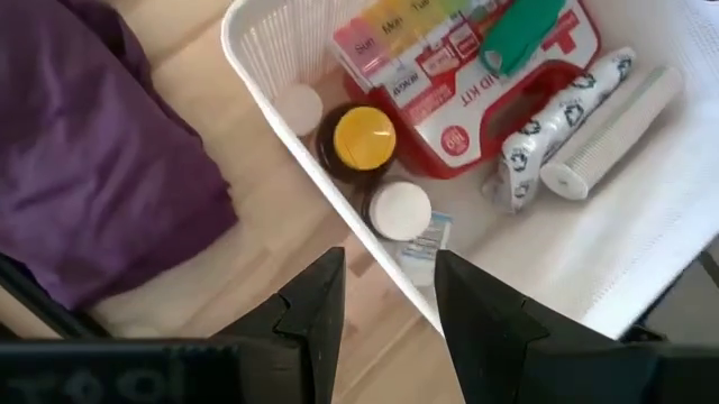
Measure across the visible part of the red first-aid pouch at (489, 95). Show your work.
Physical span: about 12.1 cm
Edge pixels: (454, 26), (510, 134)
Apparent span = sqrt((510 - 454)^2 + (134 - 26)^2) = 122 px
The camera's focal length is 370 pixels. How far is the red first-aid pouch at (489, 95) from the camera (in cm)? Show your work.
Depth = focal length * physical span / apparent span = 370 * 12.1 / 122 = 36.7 cm
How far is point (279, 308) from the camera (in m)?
0.068
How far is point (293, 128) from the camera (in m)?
0.329
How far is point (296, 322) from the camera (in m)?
0.063
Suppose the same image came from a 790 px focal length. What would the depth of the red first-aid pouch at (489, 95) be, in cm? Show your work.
Depth = focal length * physical span / apparent span = 790 * 12.1 / 122 = 78.4 cm
